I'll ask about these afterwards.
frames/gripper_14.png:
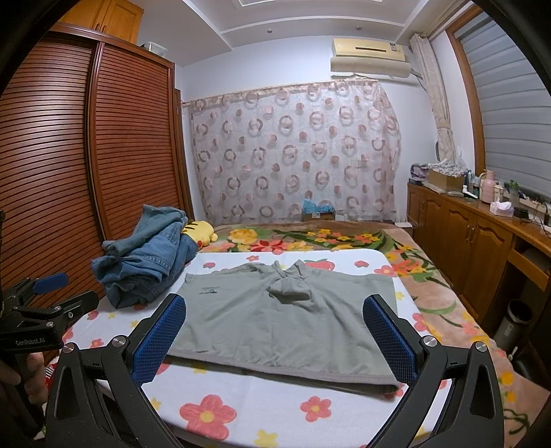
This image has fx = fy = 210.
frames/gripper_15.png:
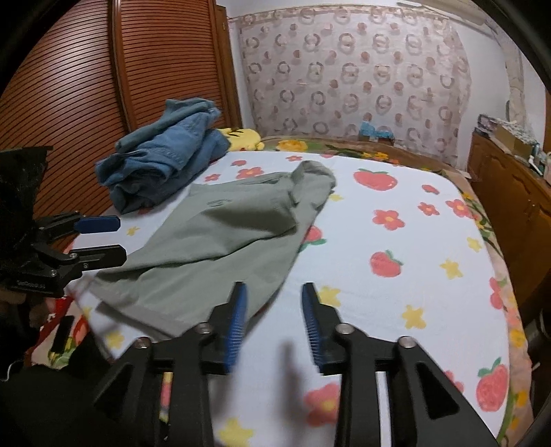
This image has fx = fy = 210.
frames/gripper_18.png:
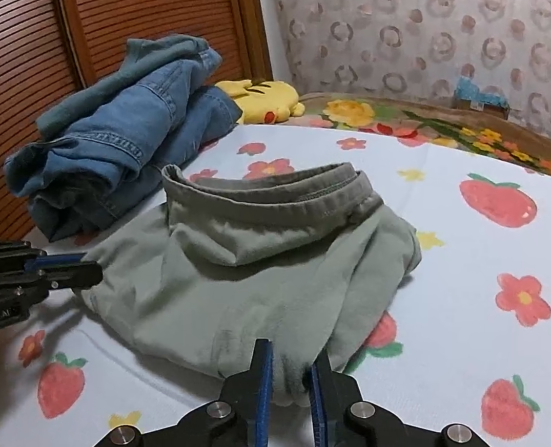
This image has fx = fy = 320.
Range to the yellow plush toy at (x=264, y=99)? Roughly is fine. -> roughly 1.1 m
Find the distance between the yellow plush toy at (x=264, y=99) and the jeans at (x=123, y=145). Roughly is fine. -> roughly 0.9 m
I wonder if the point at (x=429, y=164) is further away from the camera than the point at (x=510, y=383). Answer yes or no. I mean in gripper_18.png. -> yes
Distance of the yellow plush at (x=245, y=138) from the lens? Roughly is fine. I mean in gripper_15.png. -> roughly 1.1 m
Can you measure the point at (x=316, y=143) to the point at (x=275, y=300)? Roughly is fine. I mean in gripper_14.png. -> roughly 1.9 m
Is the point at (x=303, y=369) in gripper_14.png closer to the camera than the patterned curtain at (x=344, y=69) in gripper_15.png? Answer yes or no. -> yes
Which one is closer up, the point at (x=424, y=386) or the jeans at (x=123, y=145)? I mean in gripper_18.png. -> the point at (x=424, y=386)
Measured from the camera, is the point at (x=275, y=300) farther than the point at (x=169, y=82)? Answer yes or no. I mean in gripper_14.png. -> no
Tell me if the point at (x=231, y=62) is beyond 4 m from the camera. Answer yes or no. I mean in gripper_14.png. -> no
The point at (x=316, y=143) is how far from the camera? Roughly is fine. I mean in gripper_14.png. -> roughly 1.9 m
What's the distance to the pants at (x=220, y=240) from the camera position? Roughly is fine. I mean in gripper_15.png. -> roughly 0.2 m
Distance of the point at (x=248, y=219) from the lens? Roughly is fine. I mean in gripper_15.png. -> roughly 0.2 m
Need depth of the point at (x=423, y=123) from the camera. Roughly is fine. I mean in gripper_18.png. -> roughly 1.1 m
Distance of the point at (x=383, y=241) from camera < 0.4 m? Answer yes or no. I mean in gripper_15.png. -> yes
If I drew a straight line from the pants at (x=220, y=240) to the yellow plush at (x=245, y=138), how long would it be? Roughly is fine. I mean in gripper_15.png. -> roughly 1.1 m
